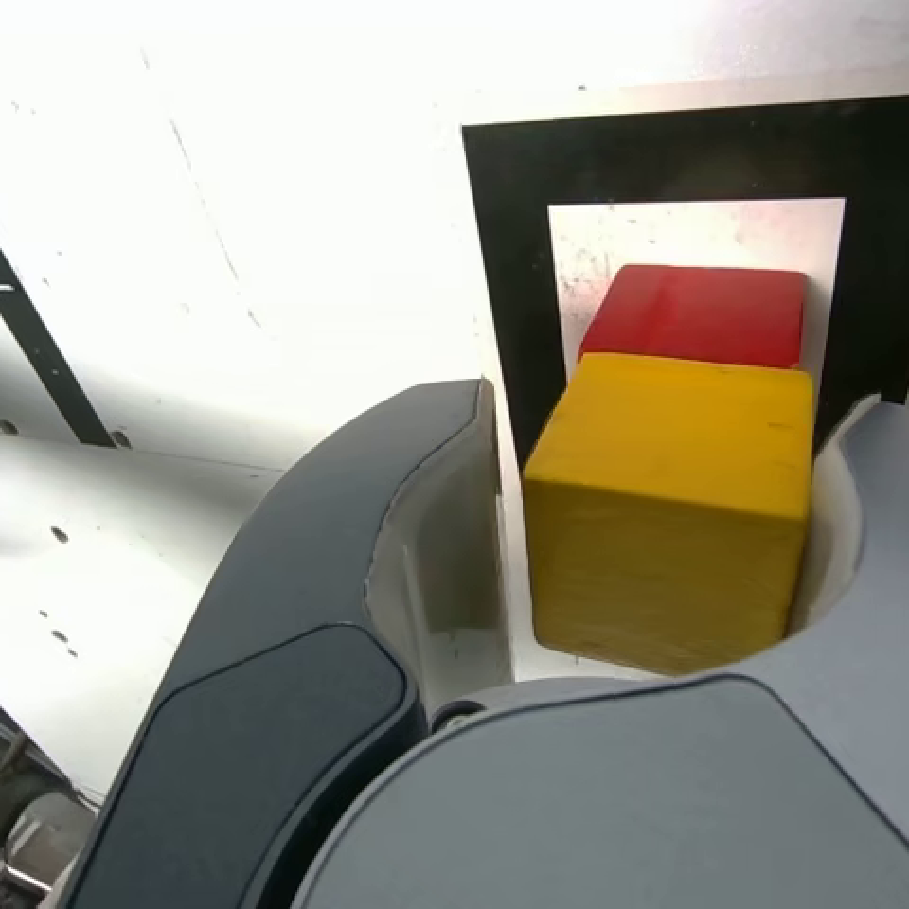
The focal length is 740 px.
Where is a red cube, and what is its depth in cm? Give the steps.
Location: (701, 315)
Opposite edges: (598, 308), (804, 320)
Size in the image = sqrt((804 - 598)^2 + (320 - 308)^2) = 206 px
Actual size: about 4.0 cm
Depth = focal length * actual size / size in the image = 740 * 4.0 / 206 = 14.4 cm
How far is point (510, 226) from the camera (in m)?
0.17
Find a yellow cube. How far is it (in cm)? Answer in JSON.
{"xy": [673, 508], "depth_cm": 10.0}
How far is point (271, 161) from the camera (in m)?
0.18
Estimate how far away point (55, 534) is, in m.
0.35
